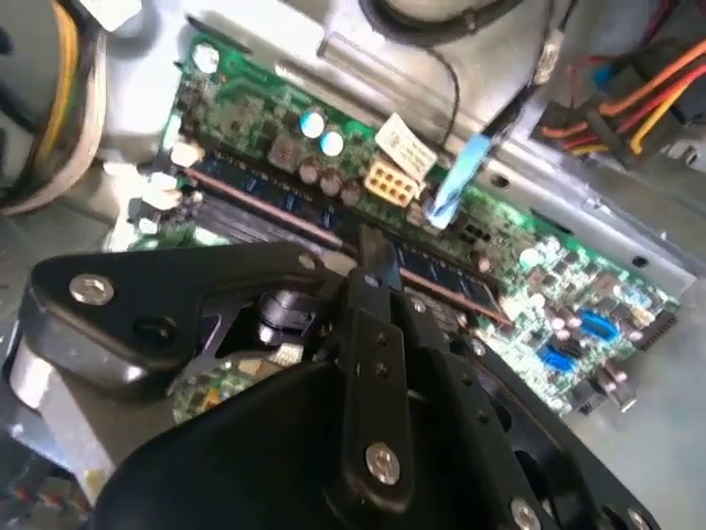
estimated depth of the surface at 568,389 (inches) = 9
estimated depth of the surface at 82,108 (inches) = 6
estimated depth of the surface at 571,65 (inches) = 6
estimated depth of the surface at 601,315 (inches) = 8
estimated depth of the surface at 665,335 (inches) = 8
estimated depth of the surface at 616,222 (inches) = 8
